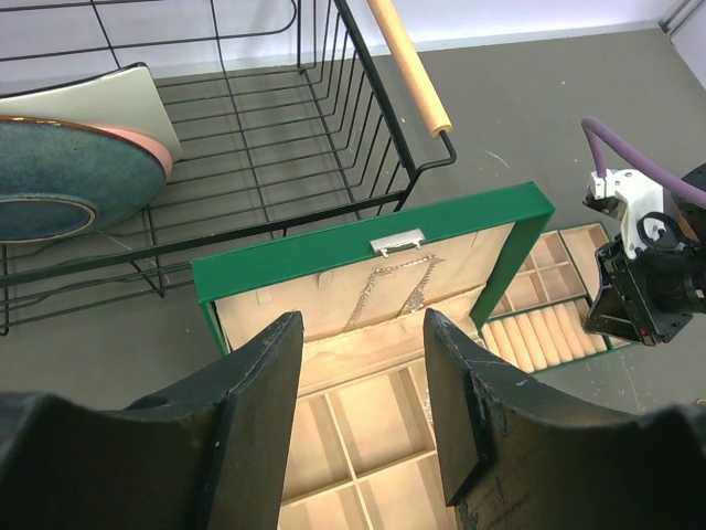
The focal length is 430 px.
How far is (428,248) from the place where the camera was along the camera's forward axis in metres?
0.300

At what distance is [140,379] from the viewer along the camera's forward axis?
0.405m

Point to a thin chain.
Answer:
(415, 299)

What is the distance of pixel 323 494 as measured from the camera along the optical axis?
15.02 inches

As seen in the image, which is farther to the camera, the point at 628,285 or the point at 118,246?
the point at 118,246

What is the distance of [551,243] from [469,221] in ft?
1.006

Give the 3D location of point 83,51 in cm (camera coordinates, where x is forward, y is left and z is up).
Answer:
(48.7, 31.5, 24.5)

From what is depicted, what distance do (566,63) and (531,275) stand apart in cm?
39.8

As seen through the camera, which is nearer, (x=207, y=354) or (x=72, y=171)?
(x=72, y=171)

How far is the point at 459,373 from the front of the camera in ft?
0.300

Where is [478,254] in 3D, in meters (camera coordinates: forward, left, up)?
(0.335, -0.093, 0.009)

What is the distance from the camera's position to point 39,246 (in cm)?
42.3

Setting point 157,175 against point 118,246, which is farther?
point 118,246

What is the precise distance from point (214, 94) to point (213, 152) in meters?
0.090

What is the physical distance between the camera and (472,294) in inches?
14.96

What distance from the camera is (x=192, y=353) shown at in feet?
1.382

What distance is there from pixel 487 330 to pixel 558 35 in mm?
547

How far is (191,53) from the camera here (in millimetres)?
533
